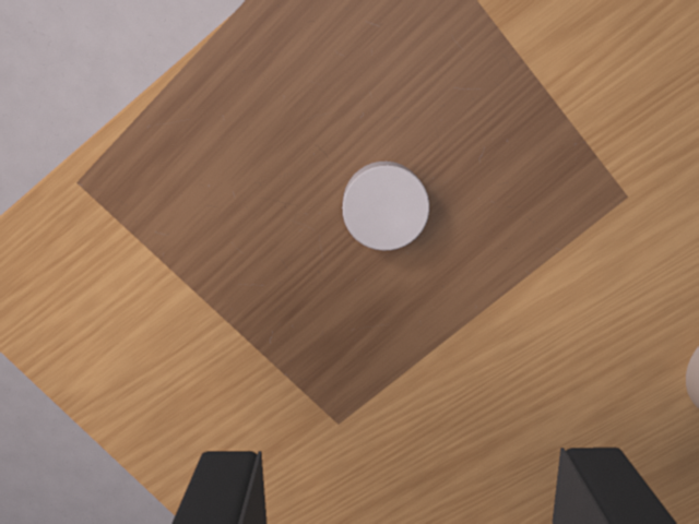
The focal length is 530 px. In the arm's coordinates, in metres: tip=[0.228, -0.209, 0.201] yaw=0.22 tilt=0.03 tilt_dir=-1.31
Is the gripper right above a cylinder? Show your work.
Cylinder: pixel (384, 205)
Going straight down, the gripper lands at: (372, 216)
Gap right in the image ≈ 0.009 m
Gap up in the image ≈ 0.006 m
Image right, in the arm's axes = (cos(yaw), sin(yaw)) = (cos(0.22), sin(0.22)) = (0.976, 0.218)
Image up, in the arm's axes = (-sin(yaw), cos(yaw)) = (-0.218, 0.976)
Move = gap right * image right + gap up * image up = 0.009 * (0.976, 0.218) + 0.006 * (-0.218, 0.976) = (0.007, 0.008) m
New position = tip + move = (0.228, -0.209) + (0.007, 0.008) = (0.235, -0.201) m
Length of the move = sqrt(0.007^2 + 0.008^2) = 0.011 m
Lined up (within 0.02 m)? 0.011 < 0.02, so yes
